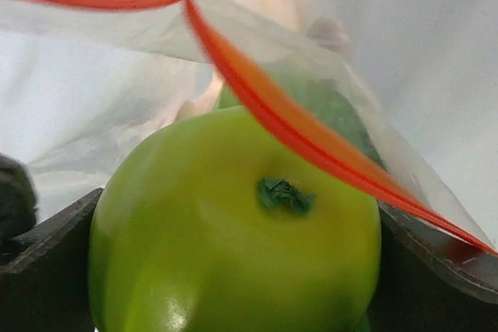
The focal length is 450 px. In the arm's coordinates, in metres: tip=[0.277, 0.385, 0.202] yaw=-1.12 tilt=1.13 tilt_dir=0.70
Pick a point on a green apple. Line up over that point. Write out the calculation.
Green apple: pixel (231, 251)
Where the gripper would land: (233, 199)
Error right in the picture ≈ 0.027 m
Error up in the picture ≈ -0.014 m
Picture right, in the arm's axes = (cos(yaw), sin(yaw)) = (cos(-1.12), sin(-1.12)) = (0.436, -0.900)
Picture up, in the arm's axes = (-sin(yaw), cos(yaw)) = (0.900, 0.436)
Move = error right × picture right + error up × picture up = 0.027 × (0.436, -0.900) + (-0.014) × (0.900, 0.436) = (-0.001, -0.030) m
New position = tip + move = (0.277, 0.385) + (-0.001, -0.030) = (0.276, 0.355) m
Length of the move = √((-0.001)² + (-0.030)²) = 0.030 m
Lined up before moving (within 0.02 m)? 0.030 ≥ 0.02, so no
